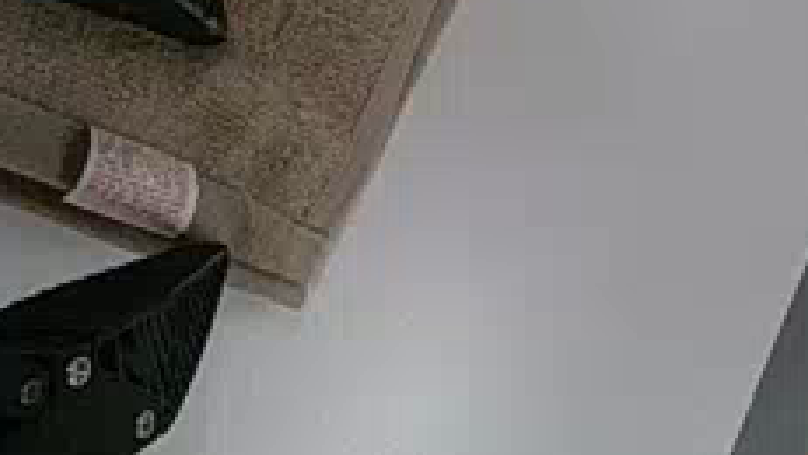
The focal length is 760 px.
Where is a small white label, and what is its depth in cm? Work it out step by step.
Pixel: (134, 187)
Edges: (84, 167), (193, 204)
Span in pixels = √((193 − 84)² + (204 − 167)²) = 115 px
Actual span ≈ 2.5 cm
Distance = focal length × actual span ÷ span in pixels = 760 × 2.5 ÷ 115 = 16.5 cm
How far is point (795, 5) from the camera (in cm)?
31.1
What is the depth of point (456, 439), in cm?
25.7
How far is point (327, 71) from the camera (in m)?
0.206
